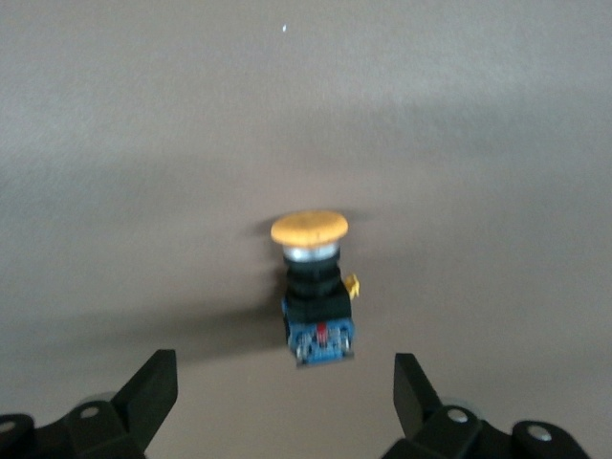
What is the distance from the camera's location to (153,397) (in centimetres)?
12.9

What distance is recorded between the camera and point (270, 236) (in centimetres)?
20.3

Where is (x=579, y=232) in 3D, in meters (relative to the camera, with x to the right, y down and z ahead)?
(0.170, 0.000, 0.231)

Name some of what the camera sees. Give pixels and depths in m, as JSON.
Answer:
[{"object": "button", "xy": [311, 288], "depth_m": 0.185}]

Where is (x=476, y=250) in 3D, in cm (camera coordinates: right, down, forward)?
(10.2, 1.0, 22.4)

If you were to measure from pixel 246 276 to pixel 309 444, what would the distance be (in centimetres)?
12.5

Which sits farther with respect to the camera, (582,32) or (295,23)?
(582,32)

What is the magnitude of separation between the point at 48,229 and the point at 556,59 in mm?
283

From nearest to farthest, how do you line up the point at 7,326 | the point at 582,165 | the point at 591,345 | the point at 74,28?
the point at 74,28
the point at 7,326
the point at 582,165
the point at 591,345

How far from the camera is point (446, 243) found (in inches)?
8.64

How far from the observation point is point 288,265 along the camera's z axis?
18.9cm

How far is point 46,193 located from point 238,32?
0.402 ft

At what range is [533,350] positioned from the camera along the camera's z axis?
0.25m

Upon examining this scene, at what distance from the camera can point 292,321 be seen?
18.7 cm

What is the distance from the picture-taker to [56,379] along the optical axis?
0.21 metres

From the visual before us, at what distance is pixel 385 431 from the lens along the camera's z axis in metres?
0.25

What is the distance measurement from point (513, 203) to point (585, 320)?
107mm

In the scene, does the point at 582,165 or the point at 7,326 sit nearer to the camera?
the point at 7,326
